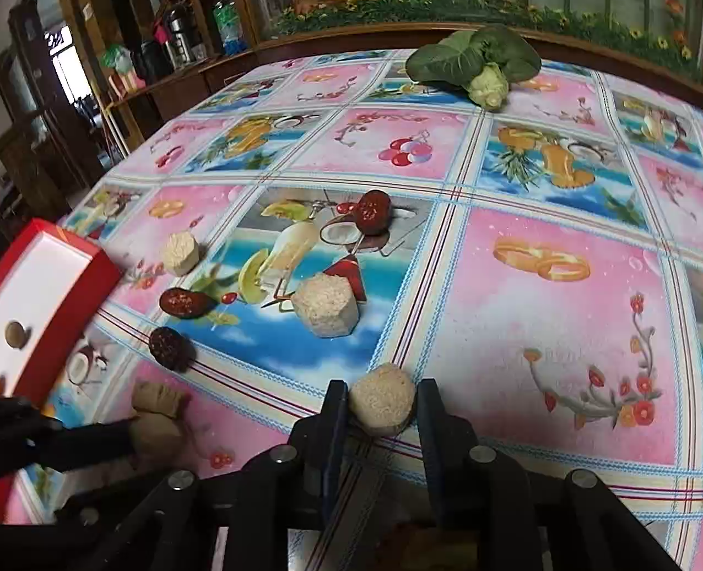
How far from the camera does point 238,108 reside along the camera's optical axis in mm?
411

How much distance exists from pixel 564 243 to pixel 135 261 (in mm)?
296

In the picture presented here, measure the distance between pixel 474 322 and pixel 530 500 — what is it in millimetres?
94

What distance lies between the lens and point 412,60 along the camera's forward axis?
0.315 metres

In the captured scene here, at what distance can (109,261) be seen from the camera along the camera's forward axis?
205 millimetres

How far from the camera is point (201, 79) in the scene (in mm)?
1172

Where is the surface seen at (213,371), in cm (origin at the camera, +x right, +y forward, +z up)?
(-6.8, 15.1, -4.1)

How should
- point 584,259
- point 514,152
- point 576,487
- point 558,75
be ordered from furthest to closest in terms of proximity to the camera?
point 558,75
point 514,152
point 584,259
point 576,487

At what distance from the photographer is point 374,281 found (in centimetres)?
16.8

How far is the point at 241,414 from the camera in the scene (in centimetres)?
13.5

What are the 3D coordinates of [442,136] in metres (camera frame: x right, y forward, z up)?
(0.072, 0.255, 0.124)

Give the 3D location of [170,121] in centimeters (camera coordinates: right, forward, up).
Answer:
(-28.5, 43.0, 25.6)

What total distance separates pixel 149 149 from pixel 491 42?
0.441 metres

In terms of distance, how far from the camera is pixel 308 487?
0.070 metres

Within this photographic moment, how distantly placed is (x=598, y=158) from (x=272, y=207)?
262 millimetres

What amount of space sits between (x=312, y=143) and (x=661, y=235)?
0.286 meters

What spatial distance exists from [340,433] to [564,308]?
118 mm

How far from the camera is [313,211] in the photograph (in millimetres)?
214

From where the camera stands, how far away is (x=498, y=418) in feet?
0.373

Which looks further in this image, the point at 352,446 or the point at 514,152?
the point at 514,152

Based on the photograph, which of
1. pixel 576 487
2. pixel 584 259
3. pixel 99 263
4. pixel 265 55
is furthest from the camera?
pixel 265 55

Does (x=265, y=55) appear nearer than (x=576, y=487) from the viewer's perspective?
No

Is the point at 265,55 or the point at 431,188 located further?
the point at 265,55
